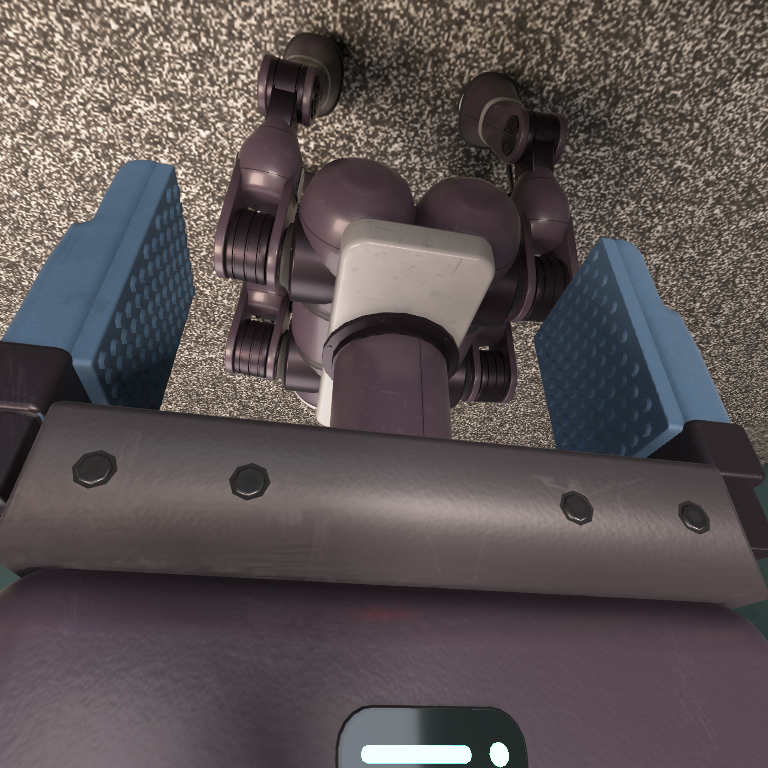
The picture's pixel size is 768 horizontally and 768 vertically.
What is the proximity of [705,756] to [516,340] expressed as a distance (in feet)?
5.378

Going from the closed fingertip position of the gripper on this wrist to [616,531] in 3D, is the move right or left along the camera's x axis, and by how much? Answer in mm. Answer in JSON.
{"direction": "right", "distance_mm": 31}

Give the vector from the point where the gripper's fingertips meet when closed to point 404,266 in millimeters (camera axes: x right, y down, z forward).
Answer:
(24, -108, 470)

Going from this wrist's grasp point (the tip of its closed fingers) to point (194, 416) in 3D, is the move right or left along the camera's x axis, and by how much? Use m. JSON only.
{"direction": "left", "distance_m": 0.025}

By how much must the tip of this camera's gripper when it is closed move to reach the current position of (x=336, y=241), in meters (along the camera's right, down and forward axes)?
(-0.058, -0.144, 0.495)

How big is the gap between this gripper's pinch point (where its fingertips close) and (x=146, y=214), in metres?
0.055

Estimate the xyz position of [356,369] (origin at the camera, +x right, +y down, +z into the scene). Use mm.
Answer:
(-35, -18, 648)

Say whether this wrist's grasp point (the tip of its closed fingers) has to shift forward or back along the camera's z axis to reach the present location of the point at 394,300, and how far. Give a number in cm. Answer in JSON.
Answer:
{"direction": "forward", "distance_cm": 51.7}

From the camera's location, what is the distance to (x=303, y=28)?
36.35 inches

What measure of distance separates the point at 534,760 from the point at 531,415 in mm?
2041

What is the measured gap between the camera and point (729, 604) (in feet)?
0.228

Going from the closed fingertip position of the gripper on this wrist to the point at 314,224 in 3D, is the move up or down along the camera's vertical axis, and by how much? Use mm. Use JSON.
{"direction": "up", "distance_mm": 166}

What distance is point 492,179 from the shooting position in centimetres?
116.9

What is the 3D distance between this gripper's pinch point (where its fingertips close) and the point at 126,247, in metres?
0.060

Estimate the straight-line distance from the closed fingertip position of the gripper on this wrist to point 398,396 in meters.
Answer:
0.484

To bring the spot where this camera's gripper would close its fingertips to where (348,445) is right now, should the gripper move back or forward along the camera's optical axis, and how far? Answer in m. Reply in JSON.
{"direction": "back", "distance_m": 0.060}

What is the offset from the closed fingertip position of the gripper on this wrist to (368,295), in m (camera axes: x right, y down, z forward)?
(-0.020, -0.081, 0.510)

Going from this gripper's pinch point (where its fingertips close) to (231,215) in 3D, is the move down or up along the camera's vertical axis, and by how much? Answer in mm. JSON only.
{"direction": "up", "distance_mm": 188}

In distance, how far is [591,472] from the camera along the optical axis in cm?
7.3

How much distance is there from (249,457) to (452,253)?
1.821ft
